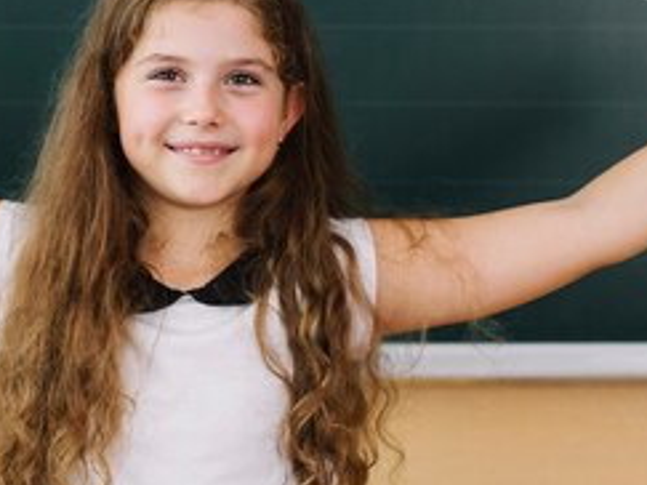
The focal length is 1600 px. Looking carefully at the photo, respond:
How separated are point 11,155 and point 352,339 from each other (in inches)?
25.9

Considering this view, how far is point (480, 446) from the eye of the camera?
2.10 m

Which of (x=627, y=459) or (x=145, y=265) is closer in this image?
(x=145, y=265)

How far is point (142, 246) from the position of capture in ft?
4.85

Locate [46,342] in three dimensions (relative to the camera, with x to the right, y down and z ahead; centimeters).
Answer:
(-25, 9, 142)

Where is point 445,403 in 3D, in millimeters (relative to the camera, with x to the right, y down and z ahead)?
(156, 206, 2085)

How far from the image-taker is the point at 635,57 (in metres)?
2.01

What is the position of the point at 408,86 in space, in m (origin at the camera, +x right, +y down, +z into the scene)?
(0.10, -0.19, 1.99)

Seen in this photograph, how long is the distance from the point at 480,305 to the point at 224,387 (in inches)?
10.5

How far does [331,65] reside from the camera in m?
1.98

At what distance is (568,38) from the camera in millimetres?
2004

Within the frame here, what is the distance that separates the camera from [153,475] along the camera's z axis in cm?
139

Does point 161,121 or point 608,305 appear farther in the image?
point 608,305

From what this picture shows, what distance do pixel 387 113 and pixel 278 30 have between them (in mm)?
571

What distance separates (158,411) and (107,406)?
45 millimetres

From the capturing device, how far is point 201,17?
1404mm

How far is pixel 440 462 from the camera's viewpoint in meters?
2.10

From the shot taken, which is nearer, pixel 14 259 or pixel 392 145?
pixel 14 259

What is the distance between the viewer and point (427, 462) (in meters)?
2.09

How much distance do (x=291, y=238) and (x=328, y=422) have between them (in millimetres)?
173

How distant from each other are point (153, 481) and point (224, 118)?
321 millimetres
